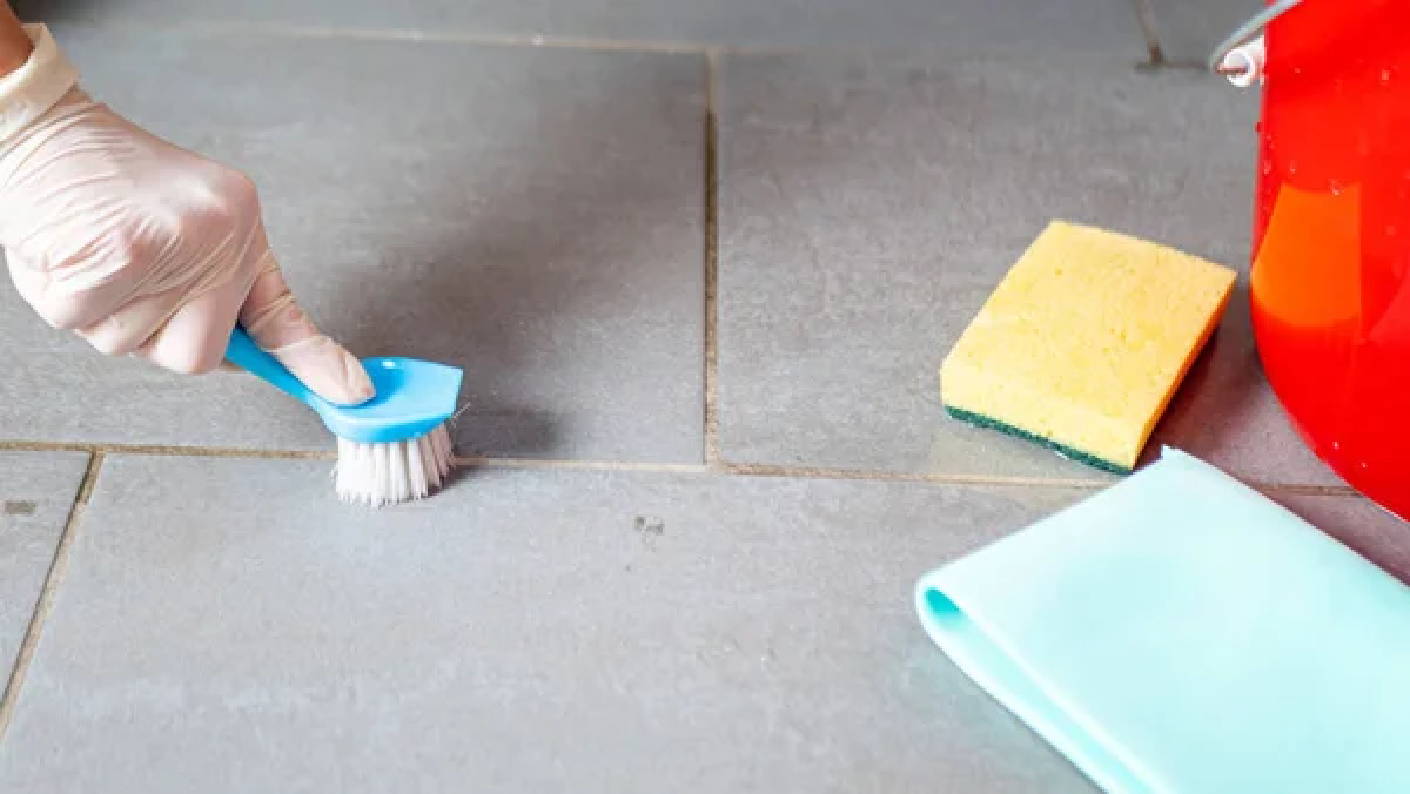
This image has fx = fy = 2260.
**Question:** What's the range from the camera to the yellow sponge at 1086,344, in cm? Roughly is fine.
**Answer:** 81 cm

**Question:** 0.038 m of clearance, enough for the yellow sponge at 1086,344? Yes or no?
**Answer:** no

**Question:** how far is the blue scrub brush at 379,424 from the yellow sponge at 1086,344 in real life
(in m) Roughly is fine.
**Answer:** 0.26 m

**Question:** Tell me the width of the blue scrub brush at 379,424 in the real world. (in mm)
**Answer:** 52 mm

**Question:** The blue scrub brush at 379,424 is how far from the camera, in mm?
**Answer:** 758 mm

